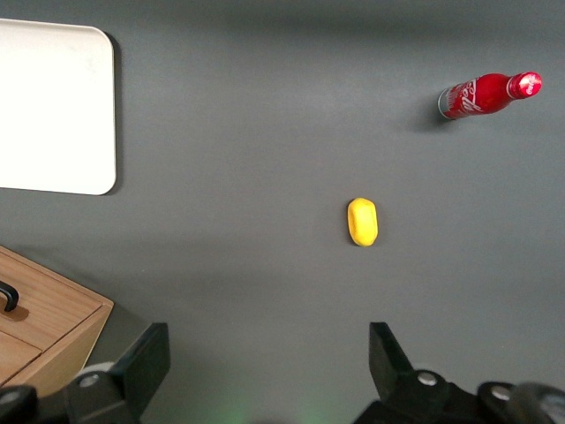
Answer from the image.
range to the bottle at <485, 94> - 43.4 centimeters.
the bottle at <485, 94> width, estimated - 5.1 centimeters.
